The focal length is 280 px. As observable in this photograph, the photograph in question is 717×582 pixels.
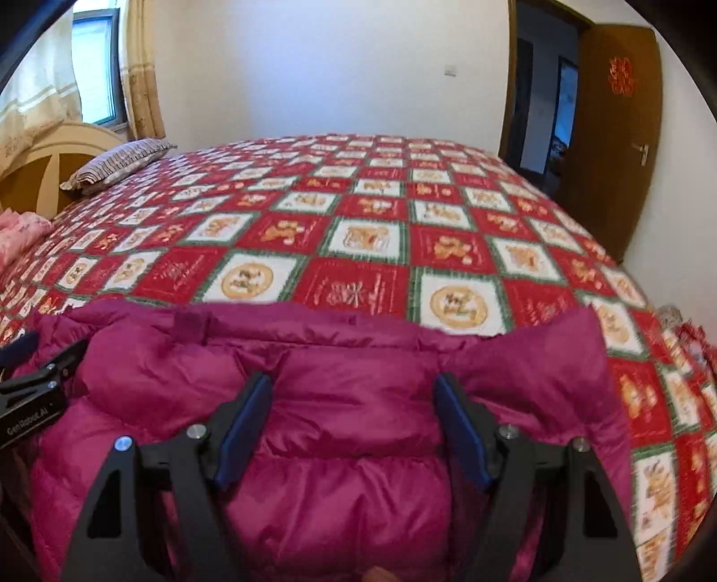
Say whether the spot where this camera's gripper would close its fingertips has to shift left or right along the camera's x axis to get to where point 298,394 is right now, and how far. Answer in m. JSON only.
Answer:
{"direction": "left", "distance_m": 0.027}

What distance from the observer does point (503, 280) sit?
233 millimetres

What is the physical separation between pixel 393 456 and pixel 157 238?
406mm

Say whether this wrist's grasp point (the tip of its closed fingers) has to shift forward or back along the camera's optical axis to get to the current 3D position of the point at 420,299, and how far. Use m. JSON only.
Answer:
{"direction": "forward", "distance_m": 0.088}

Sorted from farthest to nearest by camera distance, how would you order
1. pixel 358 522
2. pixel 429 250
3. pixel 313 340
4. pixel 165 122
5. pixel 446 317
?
1. pixel 165 122
2. pixel 429 250
3. pixel 446 317
4. pixel 313 340
5. pixel 358 522

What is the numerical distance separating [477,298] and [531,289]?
67mm

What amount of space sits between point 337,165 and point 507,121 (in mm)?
1829

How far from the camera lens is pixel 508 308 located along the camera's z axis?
205 millimetres

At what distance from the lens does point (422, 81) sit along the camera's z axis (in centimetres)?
130.7

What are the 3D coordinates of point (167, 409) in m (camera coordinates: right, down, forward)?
(-0.092, 0.052, 0.108)

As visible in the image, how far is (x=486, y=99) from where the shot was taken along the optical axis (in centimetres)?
131.7

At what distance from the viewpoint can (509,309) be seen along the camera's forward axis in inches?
8.05

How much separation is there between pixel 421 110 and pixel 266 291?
190.8 cm

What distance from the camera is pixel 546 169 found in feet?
9.261

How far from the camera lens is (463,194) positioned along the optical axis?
1.319 feet

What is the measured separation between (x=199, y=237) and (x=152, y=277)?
0.288 feet

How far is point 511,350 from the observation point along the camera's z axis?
123mm

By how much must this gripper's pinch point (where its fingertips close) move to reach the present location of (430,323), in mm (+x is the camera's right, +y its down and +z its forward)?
(60, -24, 68)

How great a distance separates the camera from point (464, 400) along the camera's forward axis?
0.095m

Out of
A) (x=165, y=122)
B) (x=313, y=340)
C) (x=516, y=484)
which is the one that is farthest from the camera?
(x=165, y=122)

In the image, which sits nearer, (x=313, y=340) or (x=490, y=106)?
(x=313, y=340)

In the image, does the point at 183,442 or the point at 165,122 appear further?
the point at 165,122

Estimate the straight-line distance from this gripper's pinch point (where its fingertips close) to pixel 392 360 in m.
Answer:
0.025

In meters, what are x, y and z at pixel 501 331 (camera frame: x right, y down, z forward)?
(0.119, 0.019, 0.188)

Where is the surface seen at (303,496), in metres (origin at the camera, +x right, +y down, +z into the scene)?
(-0.018, 0.075, 0.087)

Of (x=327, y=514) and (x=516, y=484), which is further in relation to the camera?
(x=327, y=514)
